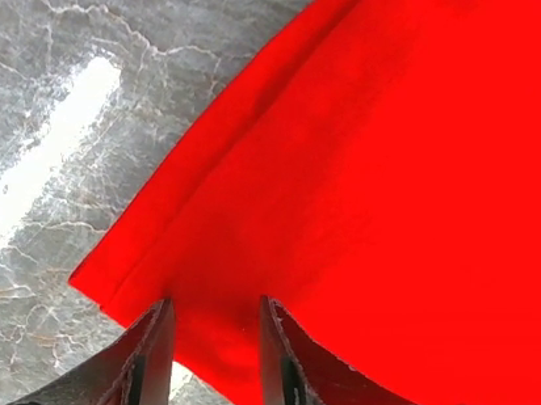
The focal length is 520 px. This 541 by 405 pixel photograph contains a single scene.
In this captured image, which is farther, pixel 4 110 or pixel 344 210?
pixel 344 210

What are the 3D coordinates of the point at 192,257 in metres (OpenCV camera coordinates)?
(-0.023, 0.016, 0.149)

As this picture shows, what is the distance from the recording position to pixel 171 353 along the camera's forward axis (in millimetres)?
135

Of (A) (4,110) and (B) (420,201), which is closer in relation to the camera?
(A) (4,110)

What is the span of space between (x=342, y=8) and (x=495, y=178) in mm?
67

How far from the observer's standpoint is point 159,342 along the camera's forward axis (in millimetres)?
110

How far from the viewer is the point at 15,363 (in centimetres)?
14.9

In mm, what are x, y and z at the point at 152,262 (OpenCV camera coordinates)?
(-35, 18, 148)

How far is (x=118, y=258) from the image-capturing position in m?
0.147

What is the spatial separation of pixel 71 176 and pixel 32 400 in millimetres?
79

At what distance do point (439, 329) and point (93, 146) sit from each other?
12.1 cm

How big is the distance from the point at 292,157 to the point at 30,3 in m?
0.078

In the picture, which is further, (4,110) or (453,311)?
(453,311)

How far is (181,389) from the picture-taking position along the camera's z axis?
161 millimetres

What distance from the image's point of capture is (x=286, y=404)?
8.6 centimetres

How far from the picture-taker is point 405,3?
141mm

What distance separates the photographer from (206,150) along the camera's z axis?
5.65 inches

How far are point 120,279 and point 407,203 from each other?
87mm

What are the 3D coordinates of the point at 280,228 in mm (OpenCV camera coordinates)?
(3, 8, 151)

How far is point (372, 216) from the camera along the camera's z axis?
6.09 inches
